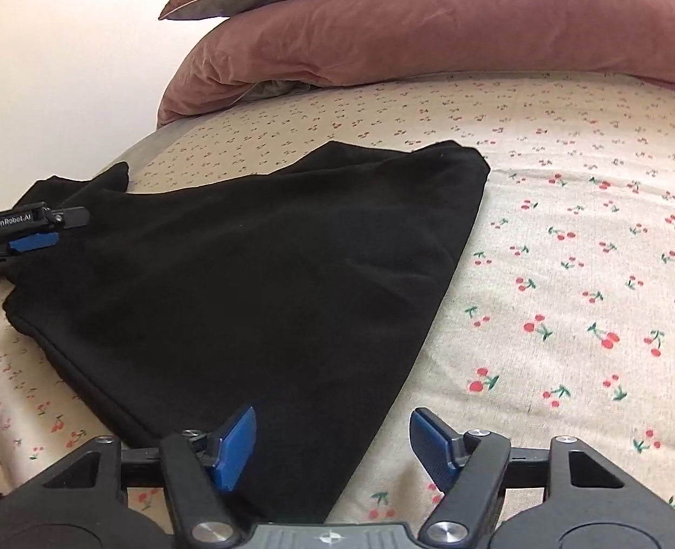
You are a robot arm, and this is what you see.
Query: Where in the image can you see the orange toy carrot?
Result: I can't see the orange toy carrot here.
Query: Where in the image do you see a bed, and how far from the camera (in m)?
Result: (598, 239), 0.208 meters
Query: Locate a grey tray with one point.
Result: There isn't a grey tray in this view.
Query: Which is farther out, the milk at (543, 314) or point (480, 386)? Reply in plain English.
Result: I don't see the milk anywhere in the frame.
